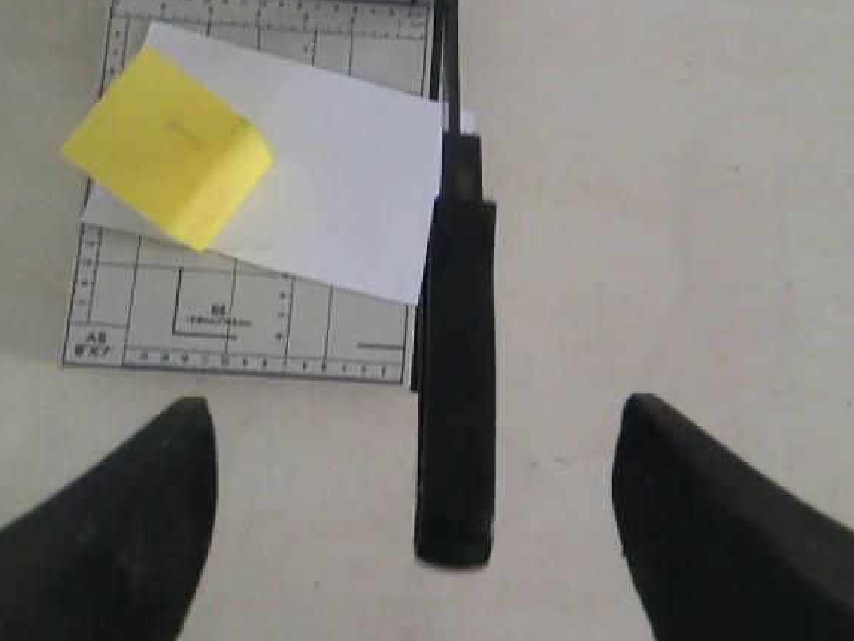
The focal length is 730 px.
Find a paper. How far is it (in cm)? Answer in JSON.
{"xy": [159, 141], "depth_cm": 32.7}
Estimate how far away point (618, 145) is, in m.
0.432
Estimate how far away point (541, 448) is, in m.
0.405
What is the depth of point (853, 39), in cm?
44.2
